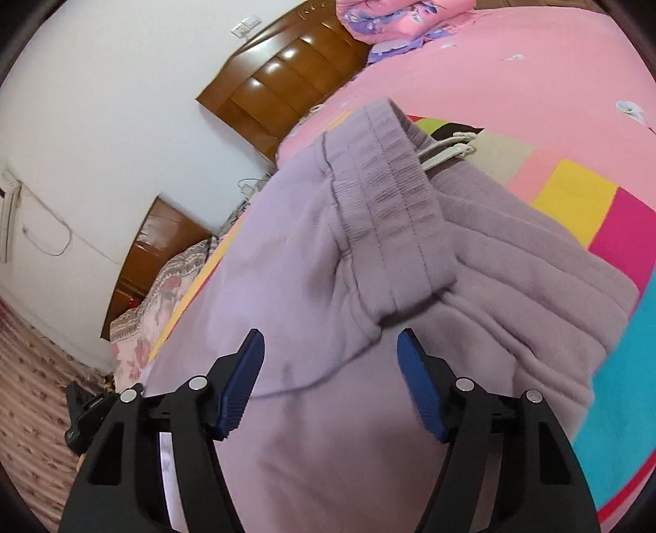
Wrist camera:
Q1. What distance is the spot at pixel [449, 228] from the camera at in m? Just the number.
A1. 0.119

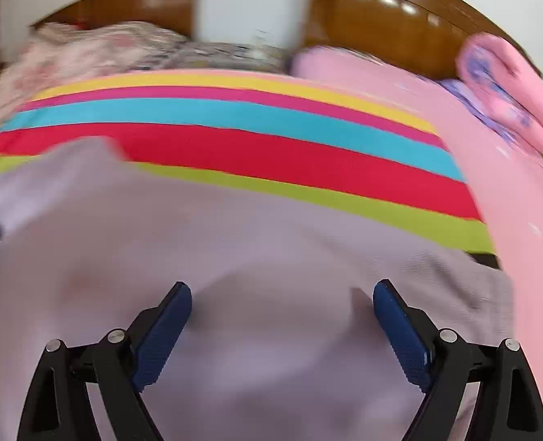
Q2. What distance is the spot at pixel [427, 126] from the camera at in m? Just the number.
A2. 0.325

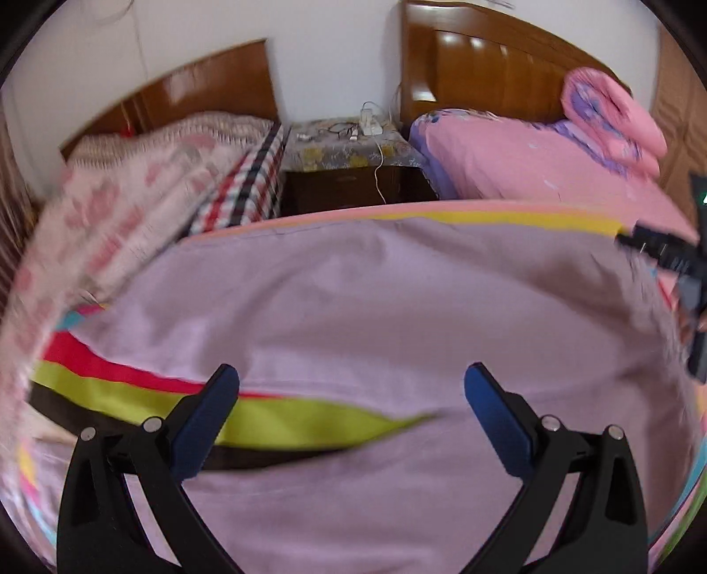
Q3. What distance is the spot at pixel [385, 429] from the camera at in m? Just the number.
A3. 0.193

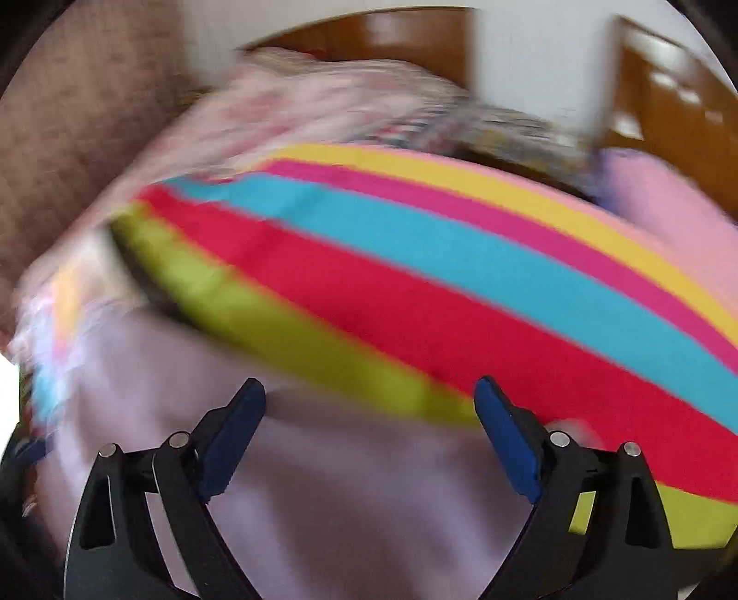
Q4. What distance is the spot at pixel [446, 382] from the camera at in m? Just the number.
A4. 0.161

